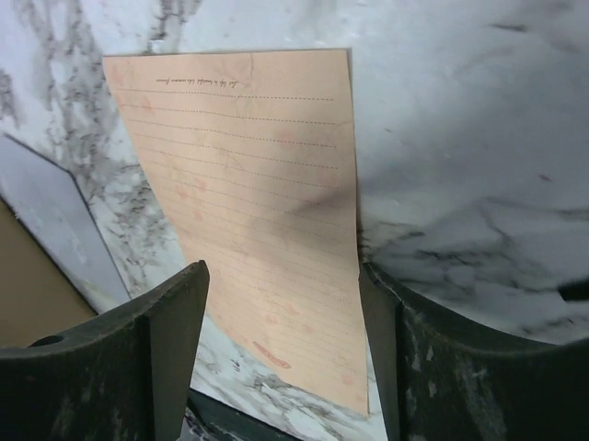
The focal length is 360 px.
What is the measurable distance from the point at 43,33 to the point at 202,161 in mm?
125

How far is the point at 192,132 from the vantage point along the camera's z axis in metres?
0.170

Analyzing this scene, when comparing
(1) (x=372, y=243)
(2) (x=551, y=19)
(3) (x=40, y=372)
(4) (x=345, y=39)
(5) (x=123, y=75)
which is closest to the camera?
(3) (x=40, y=372)

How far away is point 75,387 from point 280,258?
12.7 cm

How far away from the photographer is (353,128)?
0.117 metres

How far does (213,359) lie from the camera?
35.1cm

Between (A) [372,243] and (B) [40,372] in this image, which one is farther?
(A) [372,243]

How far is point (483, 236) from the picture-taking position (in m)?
0.111

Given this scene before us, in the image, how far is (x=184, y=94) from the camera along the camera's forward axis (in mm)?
158

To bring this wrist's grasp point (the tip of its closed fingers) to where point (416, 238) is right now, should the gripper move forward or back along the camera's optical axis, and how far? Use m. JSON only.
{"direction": "back", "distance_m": 0.022}

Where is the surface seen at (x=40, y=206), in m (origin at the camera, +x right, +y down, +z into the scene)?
(-0.304, -0.020, 0.423)

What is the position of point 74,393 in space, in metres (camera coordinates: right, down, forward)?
(-0.038, 0.029, 0.061)

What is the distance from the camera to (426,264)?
0.429 ft

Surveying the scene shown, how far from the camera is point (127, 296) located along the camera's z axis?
412mm

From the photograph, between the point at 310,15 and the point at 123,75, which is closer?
the point at 310,15

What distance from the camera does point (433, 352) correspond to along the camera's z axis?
69mm

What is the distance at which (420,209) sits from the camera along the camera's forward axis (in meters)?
0.120

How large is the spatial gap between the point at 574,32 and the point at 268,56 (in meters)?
0.084

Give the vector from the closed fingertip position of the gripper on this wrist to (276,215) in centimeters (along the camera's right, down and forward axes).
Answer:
(-0.4, -2.3, 1.8)

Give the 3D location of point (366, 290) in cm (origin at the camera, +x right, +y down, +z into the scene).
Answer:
(2.6, 2.5, 13.5)

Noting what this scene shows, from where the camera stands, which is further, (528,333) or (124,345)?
(528,333)

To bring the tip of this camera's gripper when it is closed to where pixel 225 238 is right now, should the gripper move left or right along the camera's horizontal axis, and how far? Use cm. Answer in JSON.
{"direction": "left", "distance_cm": 3.5}

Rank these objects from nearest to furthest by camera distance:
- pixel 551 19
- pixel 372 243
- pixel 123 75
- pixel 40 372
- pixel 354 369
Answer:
pixel 40 372, pixel 551 19, pixel 372 243, pixel 123 75, pixel 354 369

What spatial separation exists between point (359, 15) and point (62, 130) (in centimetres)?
25.0

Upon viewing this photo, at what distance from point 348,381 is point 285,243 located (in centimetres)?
10.1

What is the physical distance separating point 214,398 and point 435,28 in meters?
0.464

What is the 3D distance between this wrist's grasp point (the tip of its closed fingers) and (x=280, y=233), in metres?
0.028
